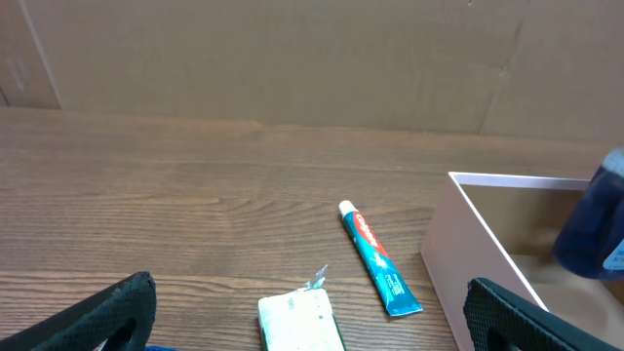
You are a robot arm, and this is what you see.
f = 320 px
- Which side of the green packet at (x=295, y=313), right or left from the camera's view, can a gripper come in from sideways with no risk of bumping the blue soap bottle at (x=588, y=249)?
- left
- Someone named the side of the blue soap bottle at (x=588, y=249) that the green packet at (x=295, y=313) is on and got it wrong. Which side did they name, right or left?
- right
